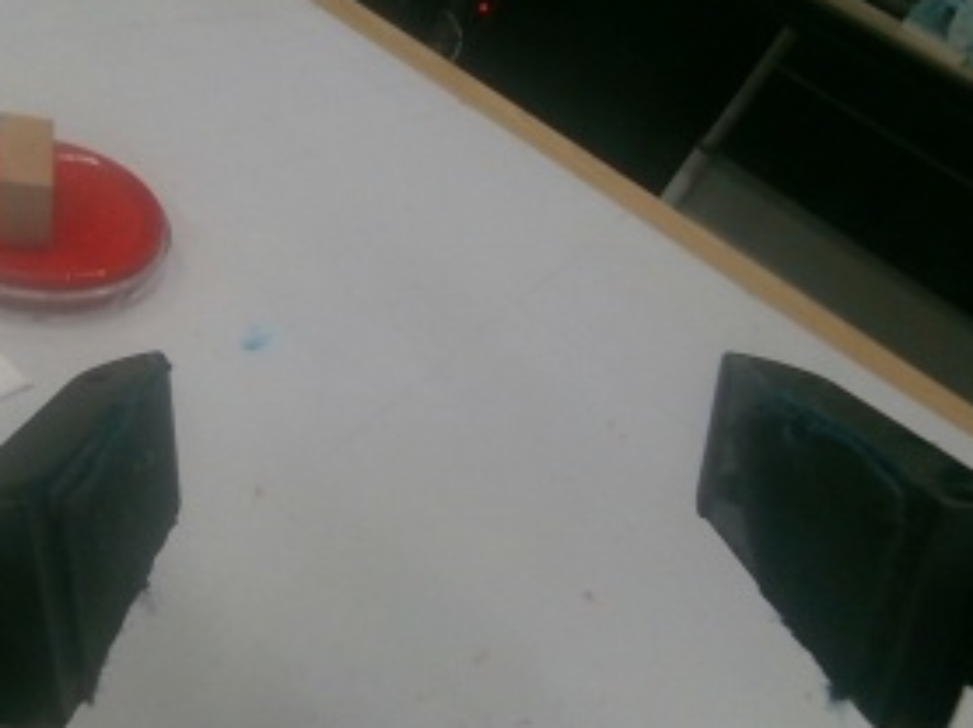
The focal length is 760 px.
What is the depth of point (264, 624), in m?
0.183
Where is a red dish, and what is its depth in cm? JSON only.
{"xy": [110, 225], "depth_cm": 24.2}
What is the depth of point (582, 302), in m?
0.341
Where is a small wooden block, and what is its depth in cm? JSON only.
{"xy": [26, 176], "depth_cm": 21.0}
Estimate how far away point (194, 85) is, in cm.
35.7
